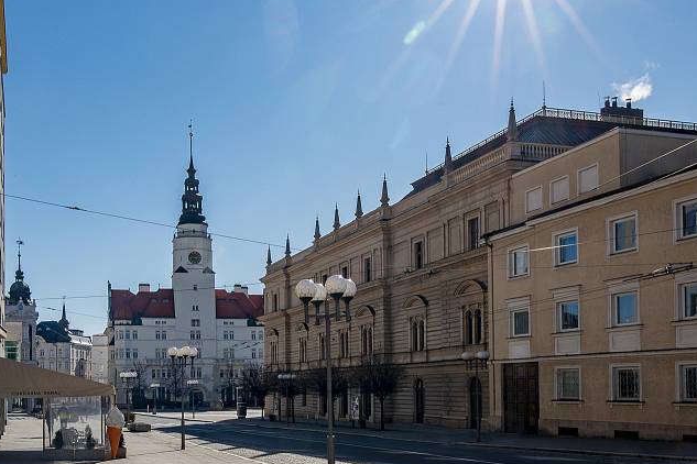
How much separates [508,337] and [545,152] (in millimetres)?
10724

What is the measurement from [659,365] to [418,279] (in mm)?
26558

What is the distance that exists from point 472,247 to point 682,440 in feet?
69.1

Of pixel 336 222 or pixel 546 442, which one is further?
pixel 336 222

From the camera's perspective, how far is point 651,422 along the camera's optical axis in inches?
1393

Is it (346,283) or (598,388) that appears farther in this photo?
(598,388)

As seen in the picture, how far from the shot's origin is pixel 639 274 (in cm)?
3614

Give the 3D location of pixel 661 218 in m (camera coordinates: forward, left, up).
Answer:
(34.91, -10.69, 0.47)

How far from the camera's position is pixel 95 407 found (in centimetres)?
3267

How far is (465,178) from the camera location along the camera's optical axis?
178 feet

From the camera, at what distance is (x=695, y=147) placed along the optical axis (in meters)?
40.9

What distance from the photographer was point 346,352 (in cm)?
7411

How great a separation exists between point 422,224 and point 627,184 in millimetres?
22630

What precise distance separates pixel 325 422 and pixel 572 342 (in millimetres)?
35500

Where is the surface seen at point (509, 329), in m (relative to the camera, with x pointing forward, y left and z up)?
(45.15, -7.13, -4.32)

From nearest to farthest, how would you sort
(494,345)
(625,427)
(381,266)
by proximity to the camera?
(625,427) < (494,345) < (381,266)

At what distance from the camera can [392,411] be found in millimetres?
63737

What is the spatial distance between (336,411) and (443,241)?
23705 millimetres

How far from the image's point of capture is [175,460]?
97.3 feet

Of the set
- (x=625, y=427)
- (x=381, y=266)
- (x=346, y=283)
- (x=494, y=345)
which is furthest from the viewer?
(x=381, y=266)

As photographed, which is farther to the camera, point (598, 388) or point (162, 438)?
point (162, 438)

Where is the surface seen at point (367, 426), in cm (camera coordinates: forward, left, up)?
(6408, -118, -1227)

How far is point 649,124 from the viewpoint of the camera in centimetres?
5648
